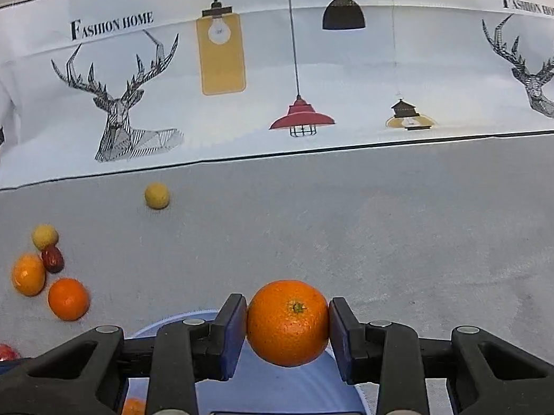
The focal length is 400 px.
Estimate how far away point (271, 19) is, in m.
0.48
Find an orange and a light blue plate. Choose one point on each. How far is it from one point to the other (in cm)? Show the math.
Orange: at (287, 314), depth ~ 13.5 cm
Light blue plate: at (261, 386), depth ~ 25.2 cm
Difference across the image ~ 8.5 cm
Depth difference = 25.2 - 13.5 = 11.7 cm
Total distance = sqrt(difference across the image**2 + depth difference**2) = sqrt(8.5**2 + 11.7**2) = 14.5 cm
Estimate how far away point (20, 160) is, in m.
0.49
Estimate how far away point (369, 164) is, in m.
0.43
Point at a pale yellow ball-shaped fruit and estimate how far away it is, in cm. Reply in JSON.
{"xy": [158, 197], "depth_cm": 39.0}
